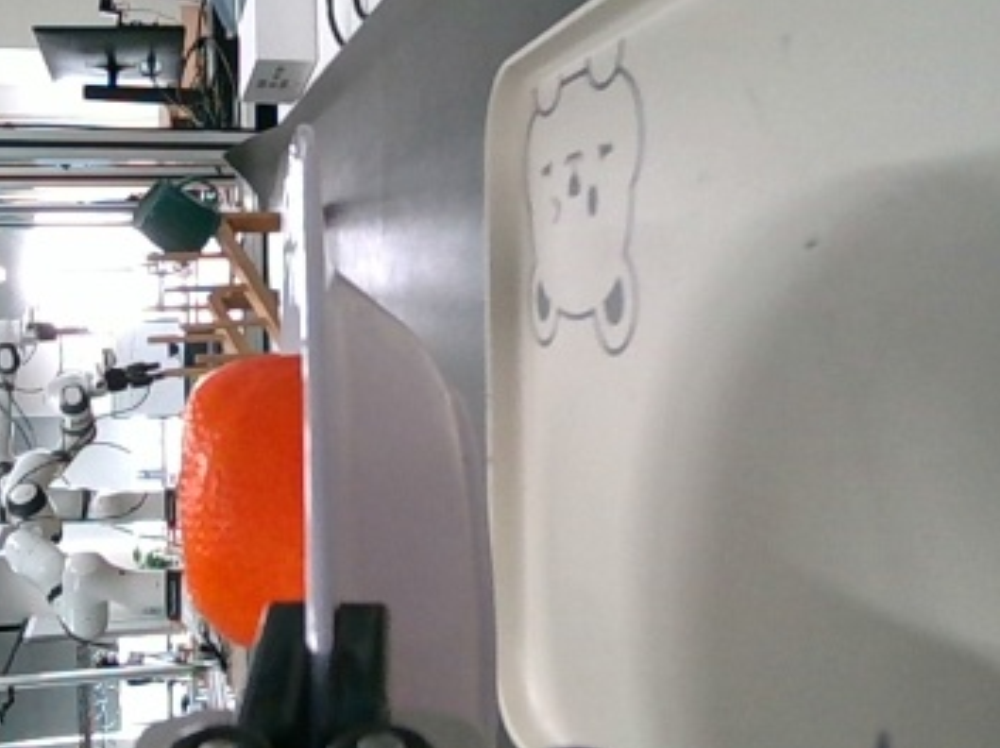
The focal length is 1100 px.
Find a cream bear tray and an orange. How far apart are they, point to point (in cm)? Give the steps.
Cream bear tray: pixel (882, 199), depth ≈ 21.9 cm
Orange: pixel (245, 412), depth ≈ 21.7 cm
Difference across the image ≈ 13.4 cm
Depth difference = 21.9 - 21.7 = 0.2 cm
Straight-line distance = sqrt(difference across the image^2 + depth difference^2) = sqrt(13.4^2 + 0.2^2) = 13.4 cm
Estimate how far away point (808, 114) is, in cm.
24.4
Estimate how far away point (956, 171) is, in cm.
19.8
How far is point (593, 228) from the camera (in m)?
0.369
